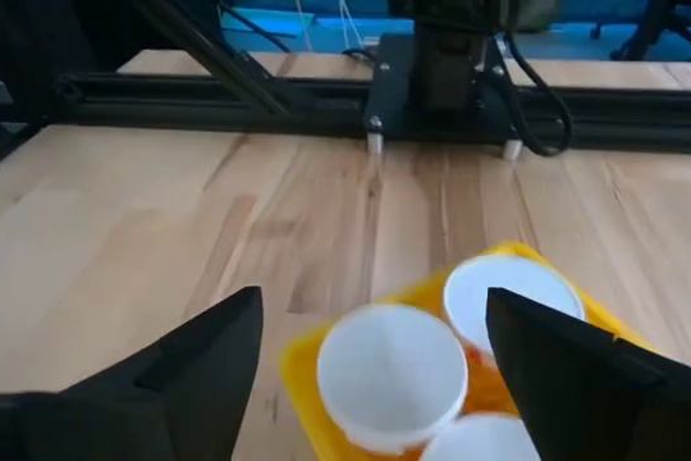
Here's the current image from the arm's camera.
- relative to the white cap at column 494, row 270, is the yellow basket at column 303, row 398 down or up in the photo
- down
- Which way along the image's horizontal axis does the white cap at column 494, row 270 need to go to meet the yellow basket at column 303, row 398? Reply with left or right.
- left
